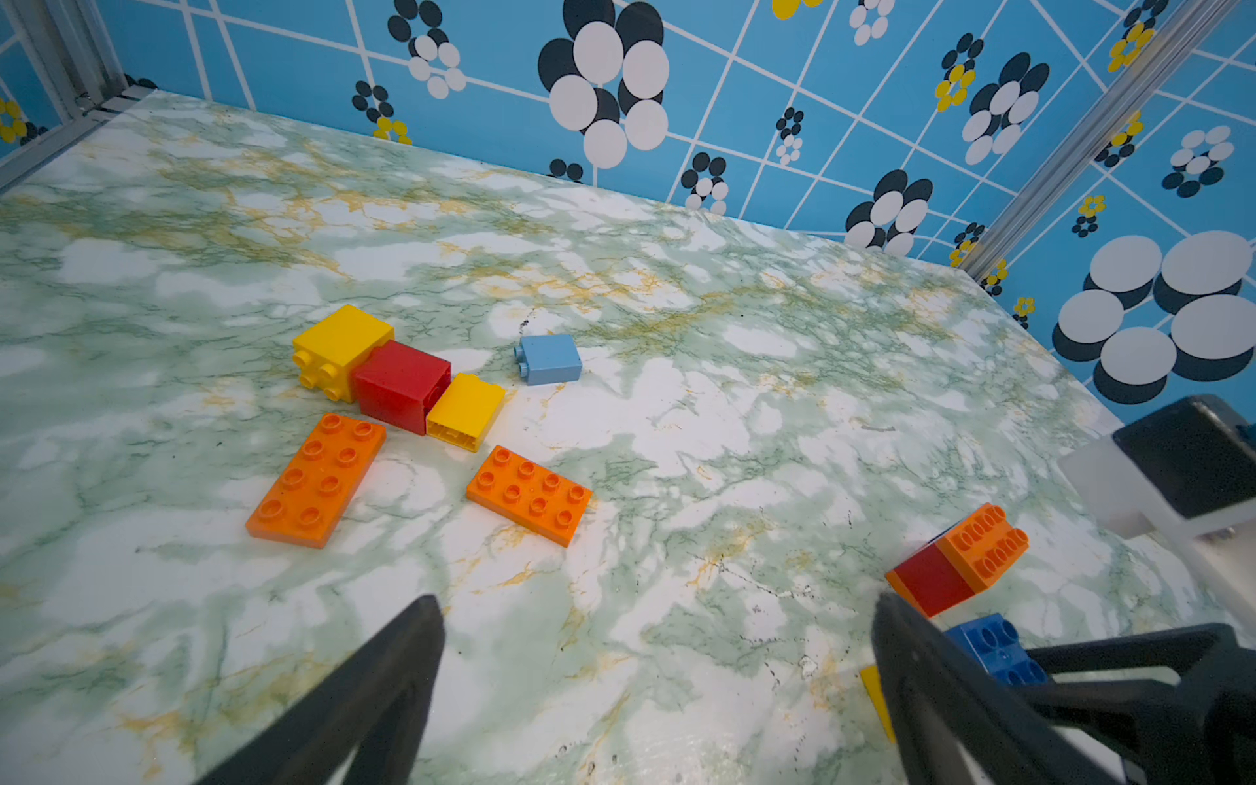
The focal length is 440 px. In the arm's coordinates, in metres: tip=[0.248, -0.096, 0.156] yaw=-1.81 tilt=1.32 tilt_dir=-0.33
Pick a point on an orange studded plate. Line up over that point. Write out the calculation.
Orange studded plate: at (528, 494)
Going straight down, the gripper lands at: (538, 751)
Gap right in the picture ≈ -0.027 m
Gap up in the picture ≈ 0.106 m
Picture right, in the arm's axes = (cos(yaw), sin(yaw)) = (cos(-1.81), sin(-1.81)) = (-0.237, -0.972)
Picture up, in the arm's axes = (-sin(yaw), cos(yaw)) = (0.972, -0.237)
Move = gap right × picture right + gap up × picture up = -0.027 × (-0.237, -0.972) + 0.106 × (0.972, -0.237) = (0.109, 0.001) m
Target = tip + move = (0.248, -0.096) + (0.109, 0.001) = (0.357, -0.095) m
Distance to move = √(0.109² + 0.001²) = 0.109 m
Lined up to begin with (within 0.02 m)? 0.109 ≥ 0.02, so no
